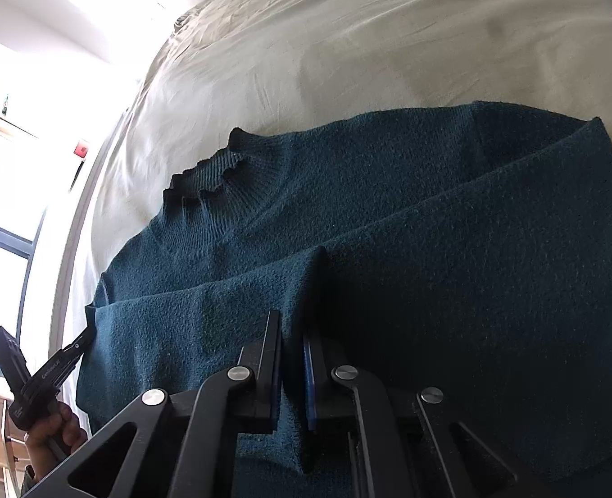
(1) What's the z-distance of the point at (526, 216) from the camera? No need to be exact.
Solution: About 0.09m.
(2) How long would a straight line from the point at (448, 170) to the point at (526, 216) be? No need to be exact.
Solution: About 0.04m.
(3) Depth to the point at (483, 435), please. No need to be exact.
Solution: About 0.05m.
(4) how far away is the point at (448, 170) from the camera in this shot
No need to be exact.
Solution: About 0.12m.
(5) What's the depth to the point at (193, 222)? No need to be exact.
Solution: About 0.21m.
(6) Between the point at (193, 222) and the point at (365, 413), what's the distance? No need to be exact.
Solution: About 0.19m.
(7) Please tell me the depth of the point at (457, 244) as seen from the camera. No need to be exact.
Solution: About 0.11m.
